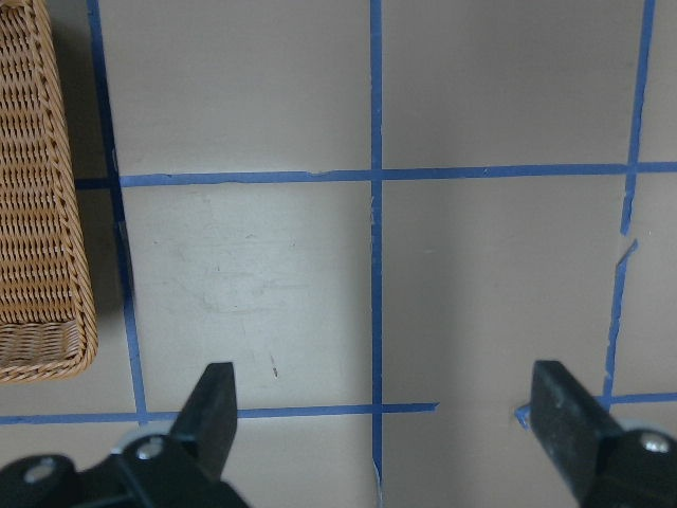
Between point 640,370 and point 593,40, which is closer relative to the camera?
point 593,40

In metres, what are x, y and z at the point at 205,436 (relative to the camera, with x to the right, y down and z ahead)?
(-0.033, 0.043, 0.116)

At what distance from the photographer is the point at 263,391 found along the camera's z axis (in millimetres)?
499

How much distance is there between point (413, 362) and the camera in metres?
0.498

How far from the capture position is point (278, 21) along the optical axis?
16.67 inches

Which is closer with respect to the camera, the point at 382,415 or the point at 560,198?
the point at 560,198

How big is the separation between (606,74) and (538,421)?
1.340 feet

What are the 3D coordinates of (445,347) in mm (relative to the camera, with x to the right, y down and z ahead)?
(99, 95, 495)

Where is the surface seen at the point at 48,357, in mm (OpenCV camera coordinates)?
(-266, 93, 438)

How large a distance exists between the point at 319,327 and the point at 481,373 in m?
0.172

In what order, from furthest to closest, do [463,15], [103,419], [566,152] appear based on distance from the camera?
[103,419], [566,152], [463,15]

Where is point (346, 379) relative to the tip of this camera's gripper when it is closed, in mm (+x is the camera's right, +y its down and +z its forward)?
(-12, 90, 340)

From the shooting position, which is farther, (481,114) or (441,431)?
(441,431)

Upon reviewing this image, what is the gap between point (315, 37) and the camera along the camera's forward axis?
42.7cm

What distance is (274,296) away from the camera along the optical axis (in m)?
0.477

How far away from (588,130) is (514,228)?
10.9 centimetres

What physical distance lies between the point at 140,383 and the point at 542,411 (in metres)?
0.449

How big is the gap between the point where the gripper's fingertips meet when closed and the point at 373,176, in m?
0.315

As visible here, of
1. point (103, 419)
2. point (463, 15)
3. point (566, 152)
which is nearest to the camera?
point (463, 15)

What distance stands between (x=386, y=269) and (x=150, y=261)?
22.3 cm

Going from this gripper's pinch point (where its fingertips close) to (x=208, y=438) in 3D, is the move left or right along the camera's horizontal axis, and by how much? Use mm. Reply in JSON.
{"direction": "left", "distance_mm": 45}

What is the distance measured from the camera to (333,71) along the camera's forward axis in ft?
1.423

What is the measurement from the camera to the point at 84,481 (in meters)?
0.098

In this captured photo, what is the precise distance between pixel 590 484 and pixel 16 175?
0.492 m

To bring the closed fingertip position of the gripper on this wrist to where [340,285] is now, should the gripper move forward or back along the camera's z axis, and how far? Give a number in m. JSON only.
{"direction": "forward", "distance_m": 0.318}

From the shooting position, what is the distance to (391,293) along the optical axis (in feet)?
1.578

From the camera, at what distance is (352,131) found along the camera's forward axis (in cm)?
44.6
